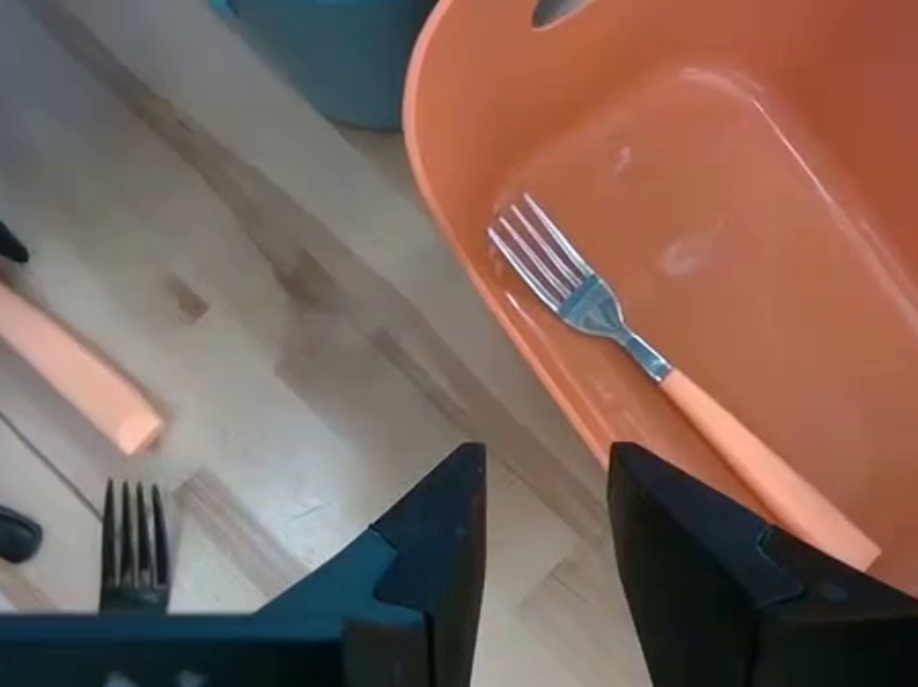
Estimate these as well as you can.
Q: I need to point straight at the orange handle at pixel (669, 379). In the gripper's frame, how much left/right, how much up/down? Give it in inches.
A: You'd move 2.2 in to the right and 1.7 in down.
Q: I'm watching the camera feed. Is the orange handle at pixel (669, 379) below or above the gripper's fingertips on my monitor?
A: The orange handle at pixel (669, 379) appears above the gripper's fingertips in the picture.
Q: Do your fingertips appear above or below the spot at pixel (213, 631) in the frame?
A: In the frame, the fingertips are above the spot at pixel (213, 631).
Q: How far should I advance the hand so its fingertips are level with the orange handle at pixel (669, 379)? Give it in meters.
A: 0.156 m.
